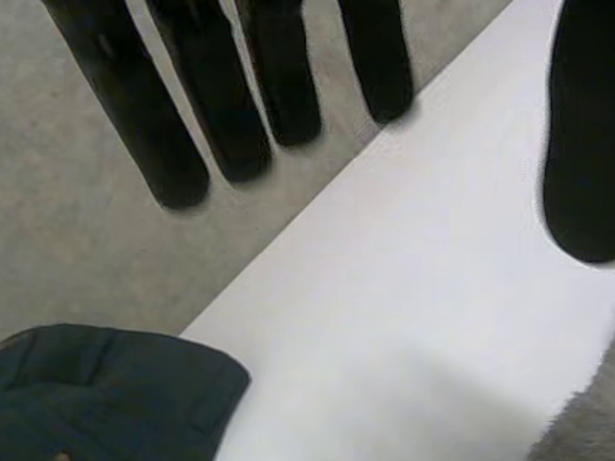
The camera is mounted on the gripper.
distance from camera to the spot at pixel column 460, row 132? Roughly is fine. The depth is 53 cm.
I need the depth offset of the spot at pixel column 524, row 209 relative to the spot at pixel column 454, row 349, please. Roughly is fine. 5 cm more distance.
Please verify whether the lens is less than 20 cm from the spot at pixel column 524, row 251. No.
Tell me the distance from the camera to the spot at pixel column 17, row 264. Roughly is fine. The depth is 59 cm.
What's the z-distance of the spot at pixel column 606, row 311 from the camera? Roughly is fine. Somewhere near 26 cm.
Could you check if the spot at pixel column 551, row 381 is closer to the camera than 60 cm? Yes.
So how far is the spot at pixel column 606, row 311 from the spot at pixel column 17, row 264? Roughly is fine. Roughly 54 cm in a straight line.
